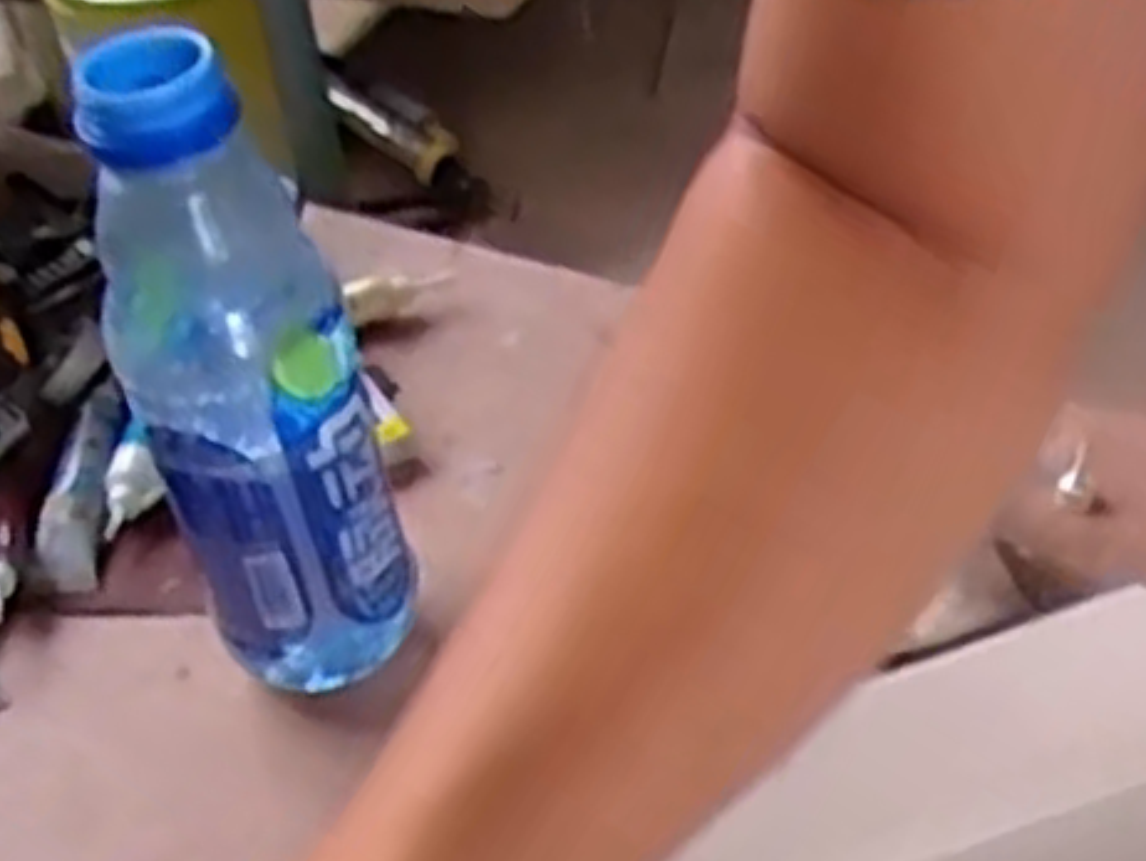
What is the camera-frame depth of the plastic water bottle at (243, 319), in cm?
48.1
